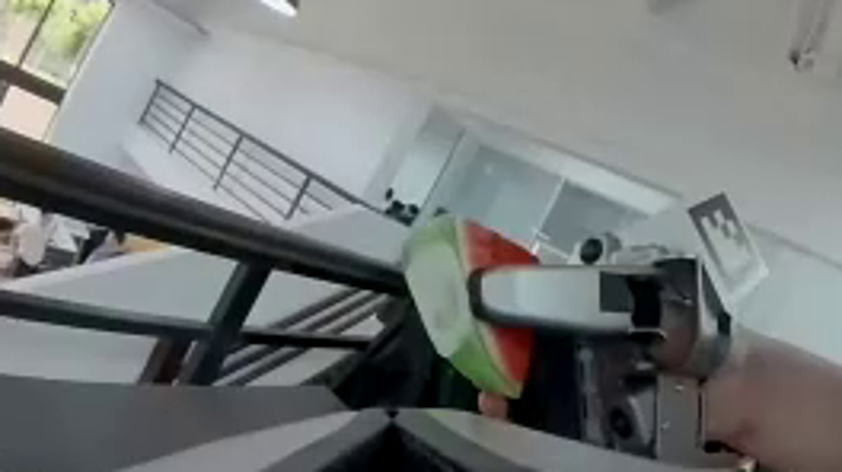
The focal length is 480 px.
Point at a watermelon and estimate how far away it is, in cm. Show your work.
Position in the image: (451, 307)
Opposite edges: (462, 373), (472, 220)
Size in pixels = √((472 − 462)² + (373 − 220)²) = 153 px
Physical size ≈ 6.8 cm
Distance = focal length × physical size ÷ size in pixels = 480 × 6.8 ÷ 153 = 21.3 cm
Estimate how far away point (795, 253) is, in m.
2.649
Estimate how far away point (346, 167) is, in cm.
497.4
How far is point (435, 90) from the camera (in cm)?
458.4
